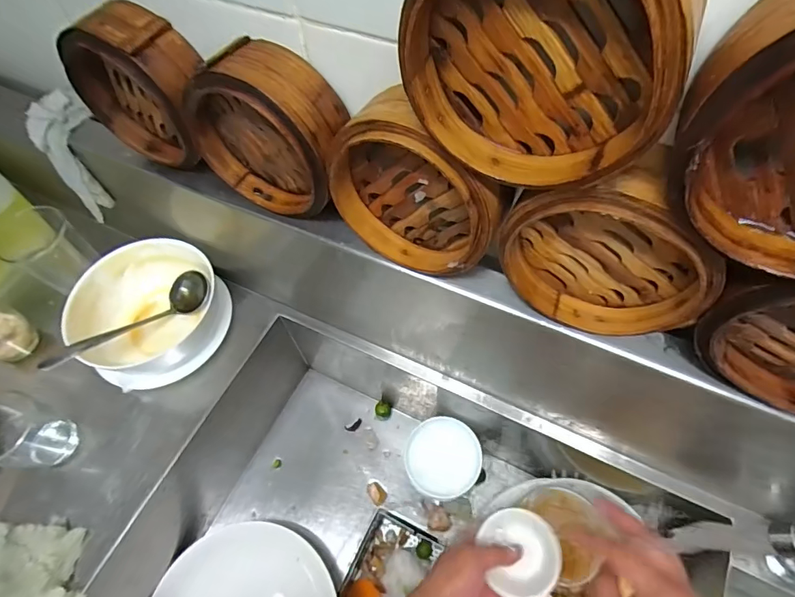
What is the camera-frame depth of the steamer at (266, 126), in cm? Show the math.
Edge pixels: (187, 88), (328, 201)
Physical size parallel to the image plane ≈ 16.1 cm
Size in the image = √((328 - 187)² + (201 - 88)²) = 181 px
Focal length ≈ 460 px
Distance from the camera = focal length × physical size / size in the image = 460 × 16.1 / 181 = 40.9 cm
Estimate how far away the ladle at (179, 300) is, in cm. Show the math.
Edge pixels: (43, 369), (200, 272)
Physical size parallel to the image plane ≈ 24.4 cm
Size in the image = √((200 - 43)² + (369 - 272)²) = 185 px
Distance from the camera = focal length × physical size / size in the image = 460 × 24.4 / 185 = 60.7 cm
